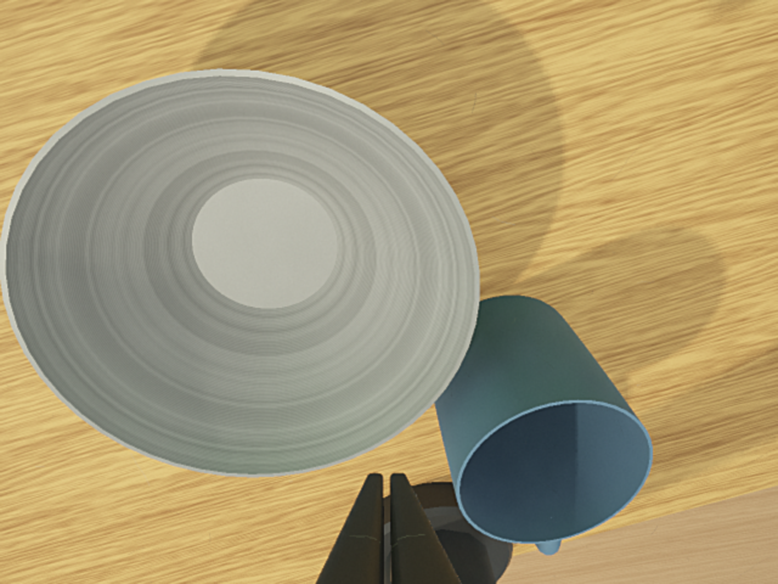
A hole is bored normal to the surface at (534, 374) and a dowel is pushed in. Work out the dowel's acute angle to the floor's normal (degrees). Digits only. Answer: 89
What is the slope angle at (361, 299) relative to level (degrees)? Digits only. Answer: 44
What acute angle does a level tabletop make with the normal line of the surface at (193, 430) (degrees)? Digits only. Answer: 38
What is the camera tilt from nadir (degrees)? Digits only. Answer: 30
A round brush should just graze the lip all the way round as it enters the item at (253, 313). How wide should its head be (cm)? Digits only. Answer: 14.9
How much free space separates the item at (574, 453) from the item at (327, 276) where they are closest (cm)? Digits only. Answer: 1.1
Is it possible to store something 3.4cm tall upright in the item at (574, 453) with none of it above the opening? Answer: yes
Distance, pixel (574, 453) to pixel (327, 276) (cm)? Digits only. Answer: 13.6
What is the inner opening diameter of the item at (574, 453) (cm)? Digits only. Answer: 7.2
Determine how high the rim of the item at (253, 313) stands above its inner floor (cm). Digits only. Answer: 5.1
